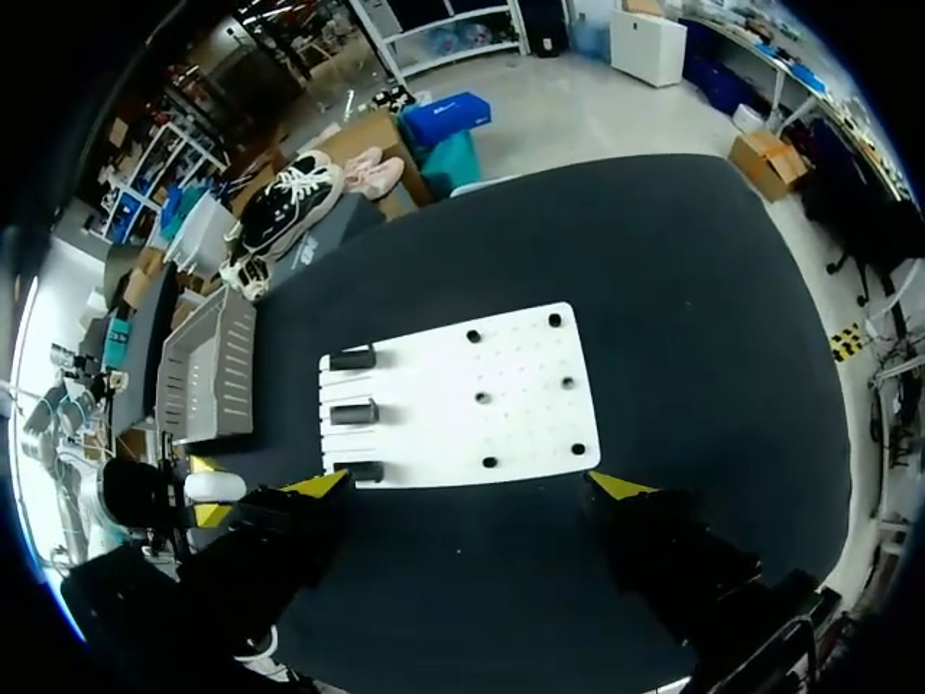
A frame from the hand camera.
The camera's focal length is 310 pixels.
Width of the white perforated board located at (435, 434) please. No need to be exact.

I'd put it at 16 centimetres.

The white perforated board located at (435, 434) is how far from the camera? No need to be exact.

Looks like 29 centimetres.

